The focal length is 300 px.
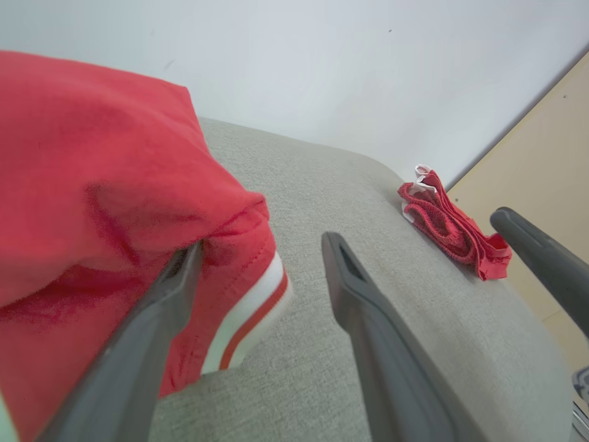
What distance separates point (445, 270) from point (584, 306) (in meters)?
0.220

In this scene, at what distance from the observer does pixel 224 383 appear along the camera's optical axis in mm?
122

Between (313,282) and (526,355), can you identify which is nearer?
(313,282)

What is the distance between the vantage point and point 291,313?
17.3 cm

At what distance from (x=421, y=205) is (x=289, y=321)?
0.268 metres

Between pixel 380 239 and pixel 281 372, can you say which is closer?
pixel 281 372

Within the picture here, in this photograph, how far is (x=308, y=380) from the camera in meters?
0.151

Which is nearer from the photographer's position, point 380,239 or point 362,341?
point 362,341

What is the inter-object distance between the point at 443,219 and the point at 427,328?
0.149 metres

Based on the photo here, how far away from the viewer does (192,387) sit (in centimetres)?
11.3

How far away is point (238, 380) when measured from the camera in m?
0.127

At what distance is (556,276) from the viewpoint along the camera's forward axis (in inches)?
6.16

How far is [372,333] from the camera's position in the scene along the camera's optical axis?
7.1cm

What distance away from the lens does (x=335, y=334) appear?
0.608 ft

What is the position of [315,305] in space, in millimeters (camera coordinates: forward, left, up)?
(191, -12, -52)

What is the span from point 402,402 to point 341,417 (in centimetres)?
11.0

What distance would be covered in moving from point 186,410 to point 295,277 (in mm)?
104

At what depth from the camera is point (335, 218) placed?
0.971 feet

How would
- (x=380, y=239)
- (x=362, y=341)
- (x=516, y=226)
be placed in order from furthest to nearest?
(x=380, y=239) > (x=516, y=226) > (x=362, y=341)

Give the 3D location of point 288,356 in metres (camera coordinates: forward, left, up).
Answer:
(0.152, 0.004, -0.067)

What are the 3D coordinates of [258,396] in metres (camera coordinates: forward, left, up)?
(0.128, 0.016, -0.075)

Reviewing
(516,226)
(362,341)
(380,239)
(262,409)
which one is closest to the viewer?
(362,341)
